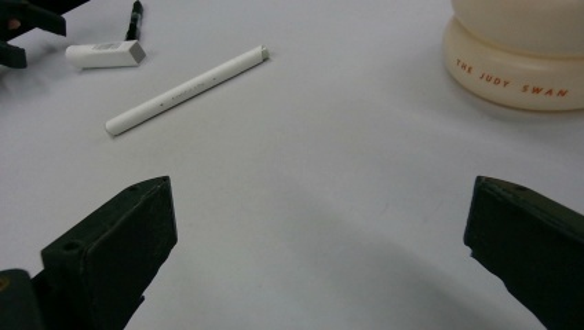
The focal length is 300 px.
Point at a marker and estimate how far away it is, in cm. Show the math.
Location: (249, 58)
Edges: (107, 130), (266, 51)
Apparent span = √((266 - 107)² + (130 - 51)²) = 178 px
Physical span ≈ 14.3 cm
Depth = focal length · physical span / apparent span = 300 · 14.3 / 178 = 24.1 cm
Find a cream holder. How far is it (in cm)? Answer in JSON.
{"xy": [514, 39], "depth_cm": 13.9}
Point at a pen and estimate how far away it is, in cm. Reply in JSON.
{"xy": [134, 33], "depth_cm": 34.7}
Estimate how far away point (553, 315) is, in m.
0.07
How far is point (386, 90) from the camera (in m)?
0.20
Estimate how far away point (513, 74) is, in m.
0.15
